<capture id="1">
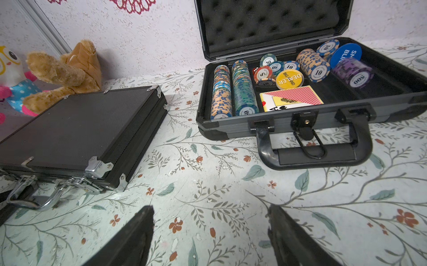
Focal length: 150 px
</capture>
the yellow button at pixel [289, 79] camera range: 30 centimetres
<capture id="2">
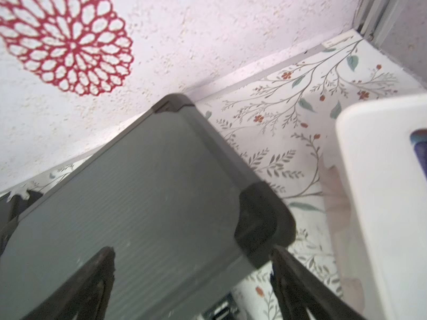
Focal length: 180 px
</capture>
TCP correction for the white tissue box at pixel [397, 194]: right: 15 centimetres, up: 0 centimetres
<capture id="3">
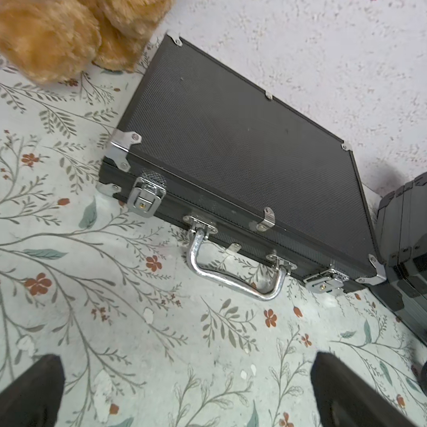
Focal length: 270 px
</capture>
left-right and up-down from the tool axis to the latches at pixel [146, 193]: left: 4 centimetres, up: 0 centimetres
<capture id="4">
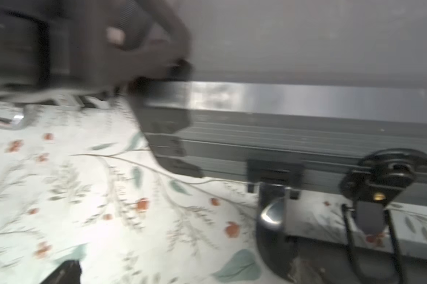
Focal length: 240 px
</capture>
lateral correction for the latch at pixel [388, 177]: right
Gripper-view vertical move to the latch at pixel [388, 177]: up
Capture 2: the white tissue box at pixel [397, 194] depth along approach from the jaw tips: 5 centimetres
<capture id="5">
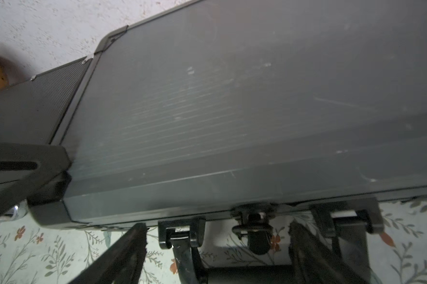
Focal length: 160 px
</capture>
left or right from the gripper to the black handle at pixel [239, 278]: right
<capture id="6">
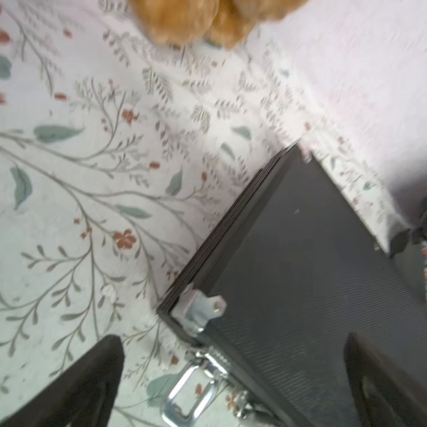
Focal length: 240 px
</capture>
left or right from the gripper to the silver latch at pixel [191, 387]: left
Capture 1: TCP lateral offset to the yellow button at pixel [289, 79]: right: 15 centimetres
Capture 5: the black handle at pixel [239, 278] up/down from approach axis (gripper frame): down: 5 centimetres
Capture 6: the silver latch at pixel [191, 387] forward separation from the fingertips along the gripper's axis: 4 centimetres
